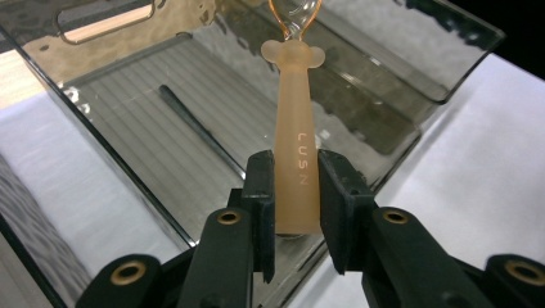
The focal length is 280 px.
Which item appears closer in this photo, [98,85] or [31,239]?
[31,239]

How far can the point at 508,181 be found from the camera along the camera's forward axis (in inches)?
10.61

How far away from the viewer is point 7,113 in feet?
0.745

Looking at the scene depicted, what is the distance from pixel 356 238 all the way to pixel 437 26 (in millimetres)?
326

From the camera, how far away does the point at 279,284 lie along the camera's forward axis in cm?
18.7

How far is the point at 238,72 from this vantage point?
0.289m

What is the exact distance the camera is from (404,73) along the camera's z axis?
0.334 m

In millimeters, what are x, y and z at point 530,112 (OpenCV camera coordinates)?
(311, -51, 334)

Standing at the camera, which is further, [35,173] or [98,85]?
[98,85]

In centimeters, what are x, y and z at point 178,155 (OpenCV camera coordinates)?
(-7.7, 0.1, 22.8)

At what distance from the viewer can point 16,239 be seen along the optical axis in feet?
0.369

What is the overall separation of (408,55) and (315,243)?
0.877 ft

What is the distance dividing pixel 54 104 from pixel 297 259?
24.1cm

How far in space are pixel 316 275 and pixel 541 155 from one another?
288 mm

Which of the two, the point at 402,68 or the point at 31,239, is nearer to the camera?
the point at 31,239

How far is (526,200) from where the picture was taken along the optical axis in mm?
260

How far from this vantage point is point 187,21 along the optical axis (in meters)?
0.297

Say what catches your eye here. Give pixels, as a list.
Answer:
- whisk handle (294, 148)
